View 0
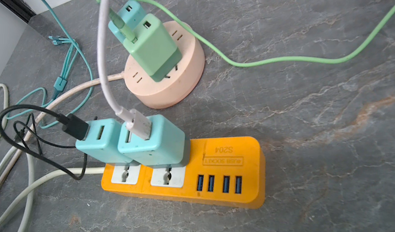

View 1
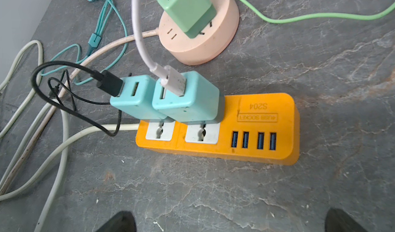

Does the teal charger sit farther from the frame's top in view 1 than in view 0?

no

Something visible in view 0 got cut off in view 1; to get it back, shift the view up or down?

up

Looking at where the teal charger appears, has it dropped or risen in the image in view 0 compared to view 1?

dropped

